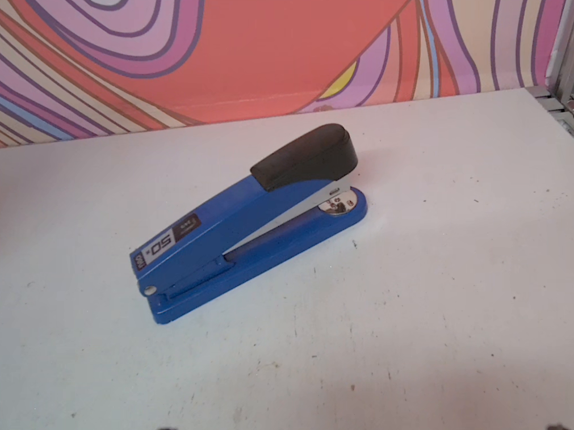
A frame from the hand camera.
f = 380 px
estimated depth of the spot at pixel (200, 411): 19.5 cm.
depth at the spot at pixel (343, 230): 26.6 cm.
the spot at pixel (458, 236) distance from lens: 24.0 cm.
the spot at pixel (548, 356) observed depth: 17.0 cm.
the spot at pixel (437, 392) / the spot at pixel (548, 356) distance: 6.2 cm.
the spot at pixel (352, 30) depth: 37.9 cm.
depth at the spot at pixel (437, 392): 17.2 cm.
